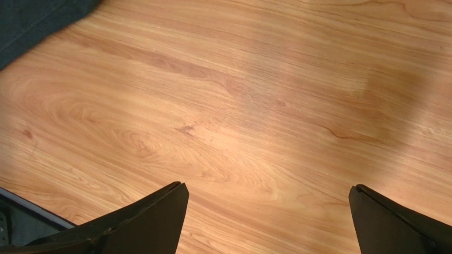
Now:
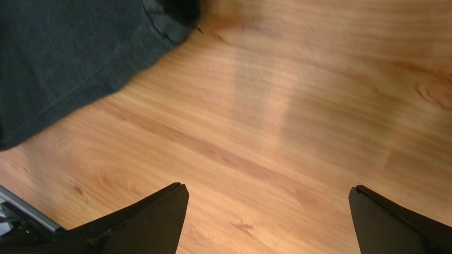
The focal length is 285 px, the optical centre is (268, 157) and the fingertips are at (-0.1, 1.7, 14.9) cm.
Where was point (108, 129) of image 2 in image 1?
[71, 58]
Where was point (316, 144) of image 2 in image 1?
[239, 39]
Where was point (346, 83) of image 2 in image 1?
out of view
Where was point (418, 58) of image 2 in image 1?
out of view
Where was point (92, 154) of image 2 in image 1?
[50, 88]
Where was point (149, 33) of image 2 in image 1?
out of view
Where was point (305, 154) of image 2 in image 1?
[232, 48]
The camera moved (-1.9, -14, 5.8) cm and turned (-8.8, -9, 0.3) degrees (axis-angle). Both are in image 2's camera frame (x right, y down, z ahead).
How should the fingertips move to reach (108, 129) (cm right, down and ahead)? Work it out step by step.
In image 1: (71, 58)
Lens distortion: small
With the camera's turn undone = (71, 58) rotated by (8.8, 9, -0.3) degrees = (121, 19)
Parallax in y = 19 - 129 = -110 px
Pixels from centre = 19 - 157 = -138 px
Depth = (focal length * move down - pixels from centre * move ahead) / parallax = (285 * (-14) - (-138) * 5.8) / (-110) = (-3990 - (-800.4)) / (-110) = -3189.6 / (-110) = 29.0 cm
Right of the camera = (x - centre x) * depth / focal length = (108 - 268) * 29.0 / 285 = -16.3 cm
Down from the camera = (y - centre y) * depth / focal length = (129 - 157) * 29.0 / 285 = -2.8 cm
Offset = (right, down, depth) - fingertips = (-16.3, -2.8, 29.0) - (-0.1, 1.7, 14.9) = (-16.2, -4.5, 14.1) cm
Between the fingers? no
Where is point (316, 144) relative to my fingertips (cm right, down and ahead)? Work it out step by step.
In image 1: (239, 39)
Lens distortion: small
With the camera's turn undone = (239, 39) rotated by (8.8, 9, -0.3) degrees = (283, -16)
Parallax in y = -16 - 144 = -160 px
Pixels from centre = -16 - 157 = -173 px
Depth = (focal length * move down - pixels from centre * move ahead) / parallax = (285 * (-14) - (-173) * 5.8) / (-160) = (-3990 - (-1003.4)) / (-160) = -2986.6 / (-160) = 18.7 cm
Right of the camera = (x - centre x) * depth / focal length = (316 - 268) * 18.7 / 285 = 3.1 cm
Down from the camera = (y - centre y) * depth / focal length = (144 - 157) * 18.7 / 285 = -0.9 cm
Offset = (right, down, depth) - fingertips = (3.1, -0.9, 18.7) - (-0.1, 1.7, 14.9) = (3.2, -2.6, 3.8) cm
Between the fingers? no
